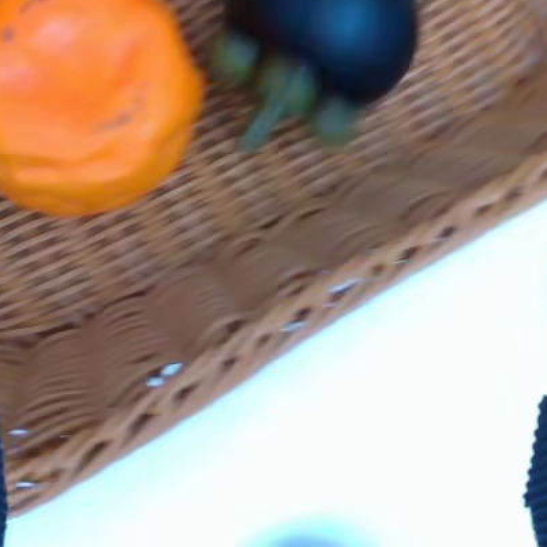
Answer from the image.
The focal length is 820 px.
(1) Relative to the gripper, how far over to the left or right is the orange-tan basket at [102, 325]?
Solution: Left: 50 millimetres.
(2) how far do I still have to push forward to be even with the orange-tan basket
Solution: Around 142 millimetres.
